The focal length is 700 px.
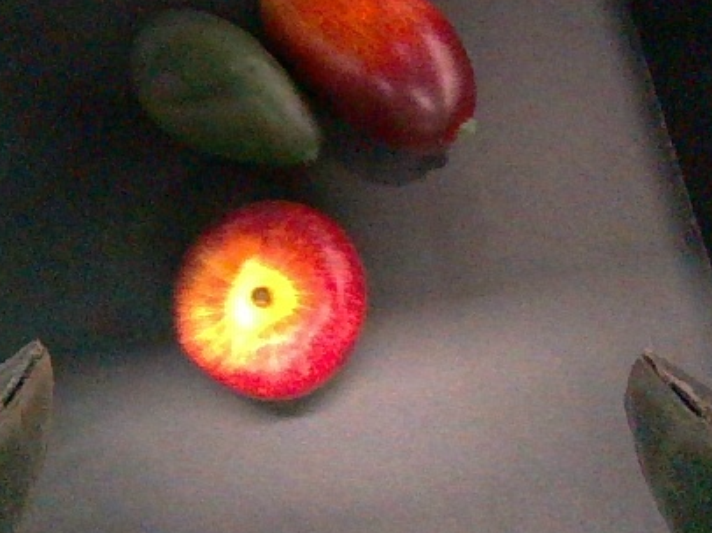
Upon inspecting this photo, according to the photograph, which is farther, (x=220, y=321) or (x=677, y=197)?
(x=677, y=197)

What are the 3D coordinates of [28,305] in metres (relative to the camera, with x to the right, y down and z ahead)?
(-0.153, 0.019, 0.315)

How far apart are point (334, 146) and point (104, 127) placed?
11.6 cm

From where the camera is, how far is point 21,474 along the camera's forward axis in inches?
3.43

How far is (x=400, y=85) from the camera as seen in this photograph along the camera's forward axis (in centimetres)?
29.2

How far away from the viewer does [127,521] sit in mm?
300

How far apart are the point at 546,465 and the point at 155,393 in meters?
0.174

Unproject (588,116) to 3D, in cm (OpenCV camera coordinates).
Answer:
(11.5, -7.5, 35.5)

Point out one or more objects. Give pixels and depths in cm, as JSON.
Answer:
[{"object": "apple", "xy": [267, 297], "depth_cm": 25.3}, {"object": "dull green fruit", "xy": [225, 92], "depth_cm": 29.2}, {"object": "red-orange oblong fruit", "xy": [369, 39], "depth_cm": 29.4}]

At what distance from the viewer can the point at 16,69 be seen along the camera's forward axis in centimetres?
34.4

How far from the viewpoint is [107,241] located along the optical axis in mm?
324

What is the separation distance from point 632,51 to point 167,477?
1.008 ft

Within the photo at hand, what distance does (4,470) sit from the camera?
0.268ft

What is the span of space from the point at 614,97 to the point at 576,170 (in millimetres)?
46

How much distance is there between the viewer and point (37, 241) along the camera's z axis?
1.058 ft

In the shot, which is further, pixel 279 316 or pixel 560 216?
pixel 560 216

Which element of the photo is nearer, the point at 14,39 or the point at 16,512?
the point at 16,512

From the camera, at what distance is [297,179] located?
0.333 m
